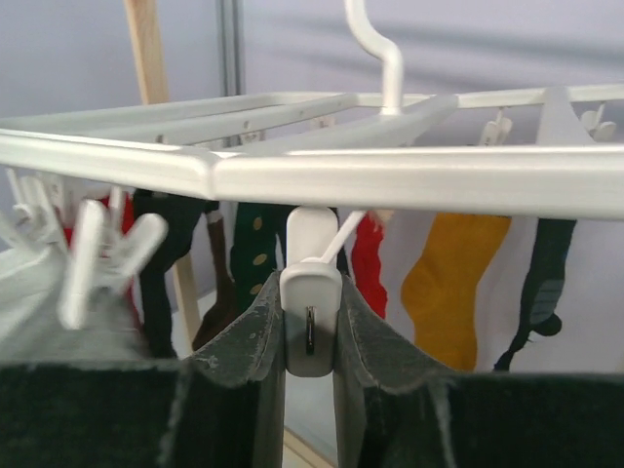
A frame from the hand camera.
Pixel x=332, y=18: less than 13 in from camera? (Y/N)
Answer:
N
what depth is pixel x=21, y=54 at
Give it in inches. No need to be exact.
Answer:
20 in
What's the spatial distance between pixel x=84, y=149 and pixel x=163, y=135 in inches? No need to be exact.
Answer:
3 in
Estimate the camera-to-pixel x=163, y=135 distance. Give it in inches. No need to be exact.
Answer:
10 in
